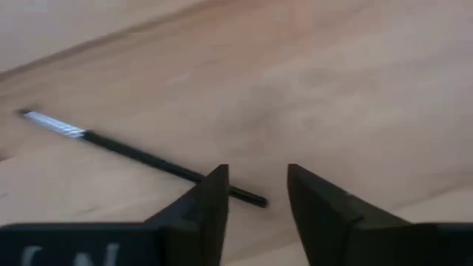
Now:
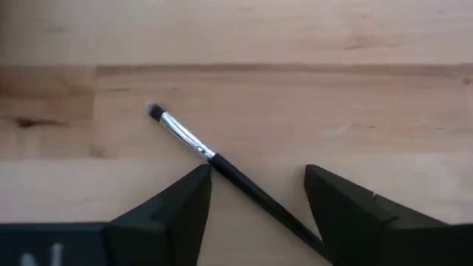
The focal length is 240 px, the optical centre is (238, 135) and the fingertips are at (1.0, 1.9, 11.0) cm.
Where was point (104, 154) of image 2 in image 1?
[5, 155]
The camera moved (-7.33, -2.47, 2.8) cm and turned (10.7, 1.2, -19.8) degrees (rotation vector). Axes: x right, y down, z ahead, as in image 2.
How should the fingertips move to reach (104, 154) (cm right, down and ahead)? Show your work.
In image 1: (5, 155)
Lens distortion: small
Corrected for the turn = (5, 155) rotated by (-10.7, -1.2, 19.8) degrees = (-6, 117)
Shift in x = -6 − 104 = -110 px
Pixels from centre = -6 − 238 = -244 px
Depth = (focal length × move right − pixels from centre × move ahead) ÷ shift = (240 × (-7.33) − (-244) × 2.8) ÷ (-110) = (-1759.2 − (-683.2)) ÷ (-110) = -1076 ÷ (-110) = 9.8 cm
Right of the camera = (x − centre x) × depth ÷ focal length = (104 − 238) × 9.8 ÷ 240 = -5.5 cm
Down from the camera = (y − centre y) × depth ÷ focal length = (154 − 135) × 9.8 ÷ 240 = 0.8 cm
From the fingertips = (right, down, depth) − fingertips = (-5.5, 0.8, 9.8) − (1.0, 1.9, 11.0) = (-6.5, -1.1, -1.2) cm
Between the fingers? no
